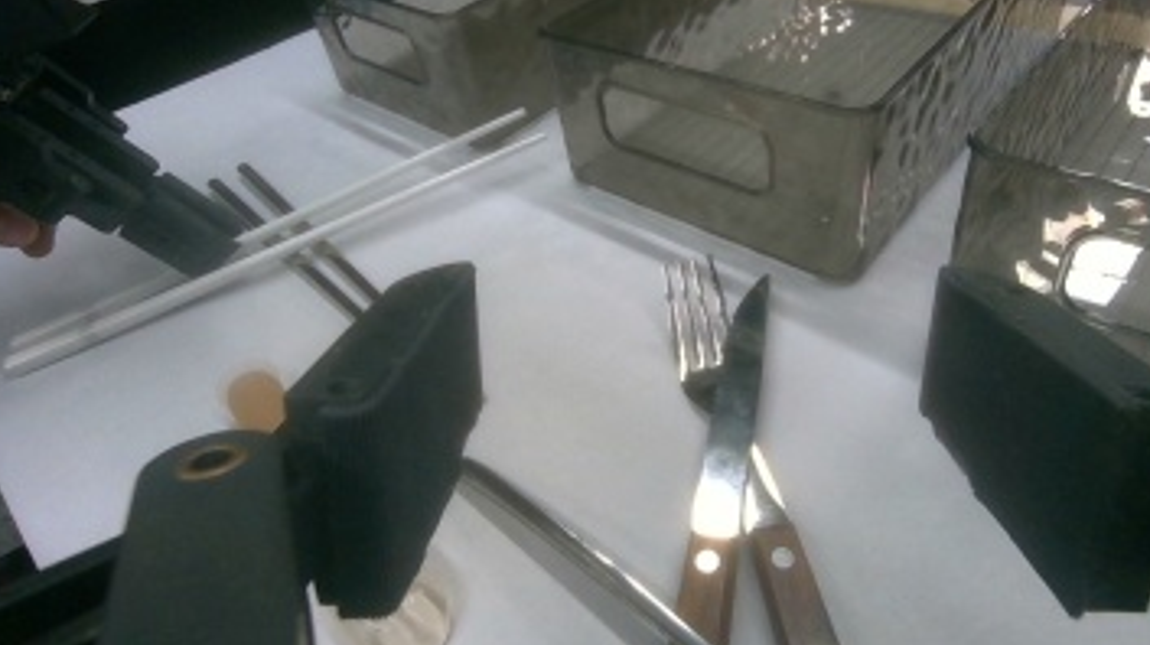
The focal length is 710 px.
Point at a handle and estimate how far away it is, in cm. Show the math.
Position in the image: (790, 587)
Endpoints: (767, 600), (816, 583)
Size in the image = sqrt((816 - 767)^2 + (600 - 583)^2) = 52 px
True size ≈ 1.3 cm
Distance = focal length * true size / size in the image = 710 * 1.3 / 52 = 17.8 cm
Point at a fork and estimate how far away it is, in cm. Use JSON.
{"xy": [698, 317], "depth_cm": 26.7}
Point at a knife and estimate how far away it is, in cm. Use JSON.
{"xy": [718, 506], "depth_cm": 19.9}
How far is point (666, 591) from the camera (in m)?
0.191
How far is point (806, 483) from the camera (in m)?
0.211
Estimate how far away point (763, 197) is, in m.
0.269
